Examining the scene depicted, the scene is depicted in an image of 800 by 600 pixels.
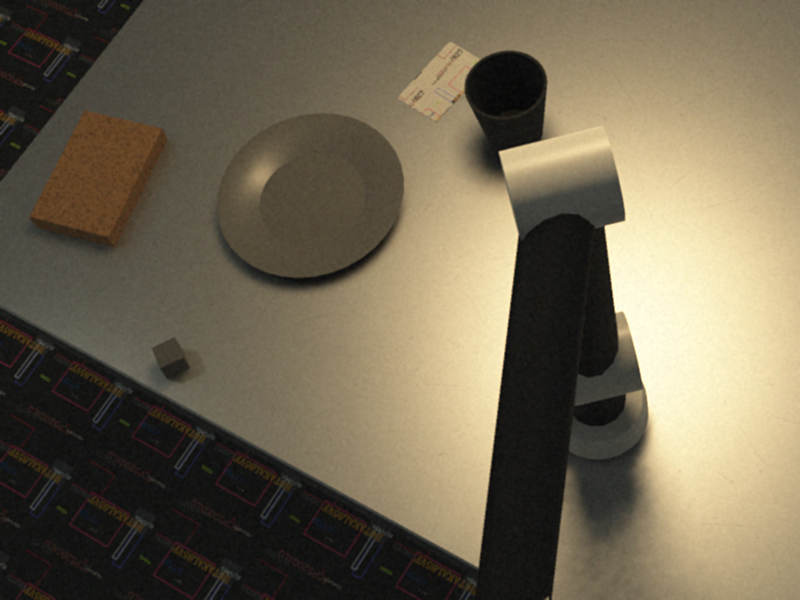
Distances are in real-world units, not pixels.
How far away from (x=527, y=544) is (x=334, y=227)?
60.0cm

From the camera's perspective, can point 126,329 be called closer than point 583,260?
No

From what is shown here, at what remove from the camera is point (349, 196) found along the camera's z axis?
5.463 feet

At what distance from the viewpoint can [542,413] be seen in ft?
3.702

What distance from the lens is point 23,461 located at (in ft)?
8.333

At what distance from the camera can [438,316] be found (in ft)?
5.214

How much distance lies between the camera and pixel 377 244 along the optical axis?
5.315 feet

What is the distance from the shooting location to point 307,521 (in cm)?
241.4

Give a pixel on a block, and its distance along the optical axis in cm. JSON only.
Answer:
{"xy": [170, 358], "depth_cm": 158.9}

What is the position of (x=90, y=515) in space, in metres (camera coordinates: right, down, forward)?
(-0.463, 0.323, 2.478)

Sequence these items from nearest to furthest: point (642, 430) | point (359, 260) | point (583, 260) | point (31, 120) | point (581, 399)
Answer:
point (583, 260) < point (581, 399) < point (642, 430) < point (359, 260) < point (31, 120)

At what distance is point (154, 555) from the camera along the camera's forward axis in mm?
2431

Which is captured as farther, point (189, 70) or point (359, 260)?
point (189, 70)

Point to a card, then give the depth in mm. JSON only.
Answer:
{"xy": [440, 82], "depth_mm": 1715}

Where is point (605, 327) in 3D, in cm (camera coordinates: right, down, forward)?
(16.3, 2.2, 131.7)

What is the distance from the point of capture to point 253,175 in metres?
1.690

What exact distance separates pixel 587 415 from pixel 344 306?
28.7 cm

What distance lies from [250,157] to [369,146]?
12.4 cm

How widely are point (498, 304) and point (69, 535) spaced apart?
1117 millimetres
